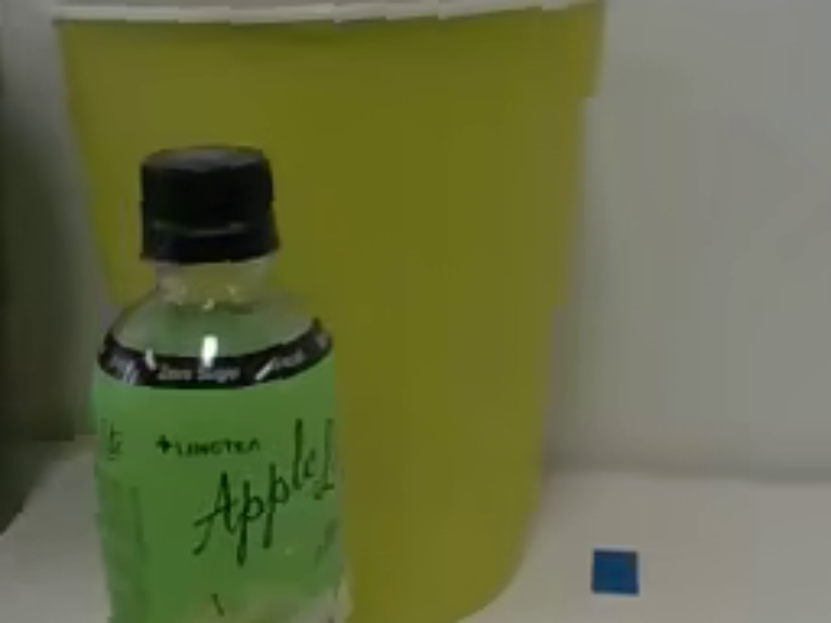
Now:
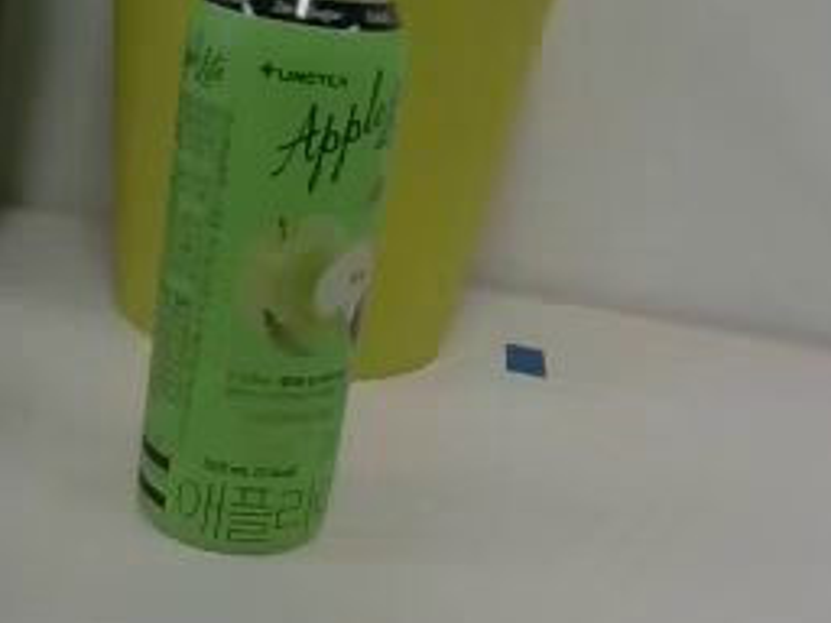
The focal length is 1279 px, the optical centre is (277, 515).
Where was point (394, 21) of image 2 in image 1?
[312, 355]
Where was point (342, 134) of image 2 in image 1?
[265, 498]
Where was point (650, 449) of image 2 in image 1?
out of view
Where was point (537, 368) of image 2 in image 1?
[625, 579]
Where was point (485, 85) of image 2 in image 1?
[505, 310]
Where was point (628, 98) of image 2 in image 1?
[705, 250]
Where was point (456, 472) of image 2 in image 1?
out of view
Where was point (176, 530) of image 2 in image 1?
out of view
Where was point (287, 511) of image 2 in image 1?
out of view
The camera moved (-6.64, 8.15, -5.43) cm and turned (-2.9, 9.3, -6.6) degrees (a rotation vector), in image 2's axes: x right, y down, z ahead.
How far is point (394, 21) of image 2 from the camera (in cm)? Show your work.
In image 1: (312, 355)
Lens distortion: small
Without the rotation = (312, 355) rotated by (2.9, -9.3, 6.6) degrees = (126, 280)
Disparity in x = 126 - 394 = -268 px
Pixels from centre = 126 - 277 = -151 px
Depth = (focal length * move right - pixels from centre * move ahead) / disparity = (1279 * (-6.64) - (-151) * (-5.43)) / (-268) = (-8492.56 - 819.93) / (-268) = -9312.49 / (-268) = 34.7 cm
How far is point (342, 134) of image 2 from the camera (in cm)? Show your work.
In image 1: (265, 498)
Lens distortion: small
Without the rotation = (265, 498) rotated by (2.9, -9.3, 6.6) degrees = (61, 419)
Disparity in y = 419 - 134 = 285 px
Pixels from centre = 419 - 515 = -96 px
Depth = (focal length * move down - pixels from centre * move ahead) / disparity = (1279 * 8.15 - (-96) * (-5.43)) / 285 = (10423.85 - 521.28) / 285 = 9902.57 / 285 = 34.7 cm
